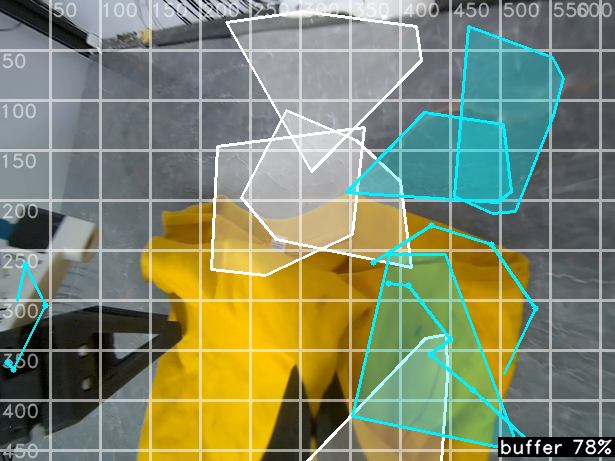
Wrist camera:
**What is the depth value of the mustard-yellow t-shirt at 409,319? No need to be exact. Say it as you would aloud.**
Six inches.

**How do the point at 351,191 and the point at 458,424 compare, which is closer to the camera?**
The point at 458,424.

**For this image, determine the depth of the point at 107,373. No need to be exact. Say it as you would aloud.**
Seven inches.

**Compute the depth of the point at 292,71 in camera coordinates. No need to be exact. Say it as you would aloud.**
Nine inches.

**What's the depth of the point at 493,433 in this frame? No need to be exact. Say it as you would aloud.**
Five inches.

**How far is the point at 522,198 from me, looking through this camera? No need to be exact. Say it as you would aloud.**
Five inches.

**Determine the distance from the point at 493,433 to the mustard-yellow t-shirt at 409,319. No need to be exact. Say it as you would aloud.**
Three inches.

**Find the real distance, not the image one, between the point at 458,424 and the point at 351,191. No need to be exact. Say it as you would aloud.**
Five inches.

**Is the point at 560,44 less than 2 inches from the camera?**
No.

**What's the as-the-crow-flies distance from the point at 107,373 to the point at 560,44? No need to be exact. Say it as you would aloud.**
Thirteen inches.

